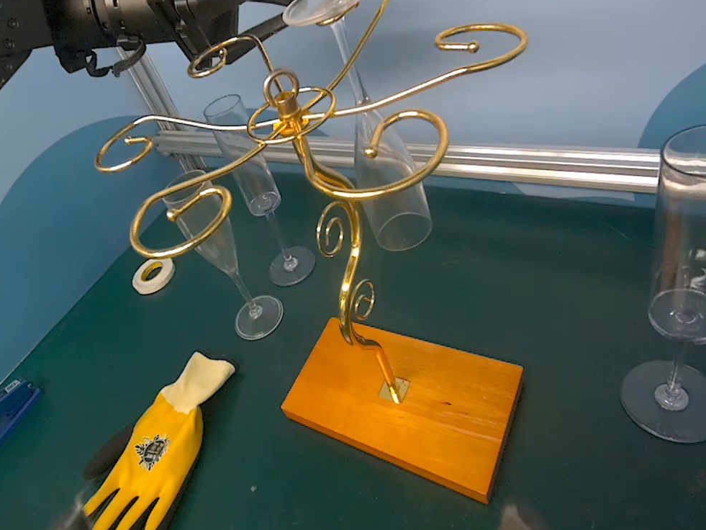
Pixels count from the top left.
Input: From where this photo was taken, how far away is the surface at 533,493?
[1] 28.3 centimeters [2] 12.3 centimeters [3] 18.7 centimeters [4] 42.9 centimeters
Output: [4] 42.9 centimeters
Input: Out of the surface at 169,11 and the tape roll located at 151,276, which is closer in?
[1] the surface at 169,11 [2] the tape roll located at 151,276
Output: [1] the surface at 169,11
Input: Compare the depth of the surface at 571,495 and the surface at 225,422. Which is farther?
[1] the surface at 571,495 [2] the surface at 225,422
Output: [2] the surface at 225,422
